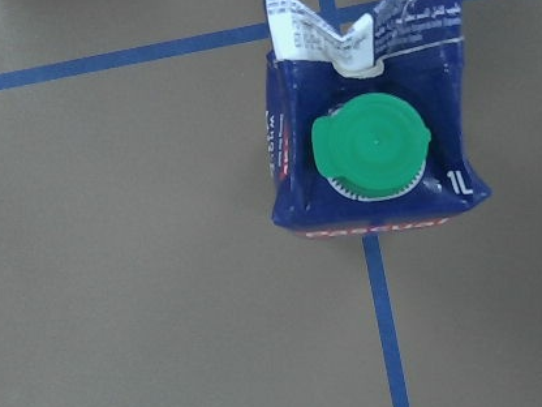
[request] Estimate depth: point (362, 273). Give it in millimetres. Reply in plain English.
[reply] It's about 373 millimetres away.
[request] Tell me by how much point (185, 91) is farther from the camera than point (349, 50). Give it in millimetres. Reply in plain English.
[reply] About 205 millimetres further away.
[request] how far apart point (185, 91) and point (430, 202)
Give it in millimetres. Reply in plain English.
[reply] 234 millimetres or so.
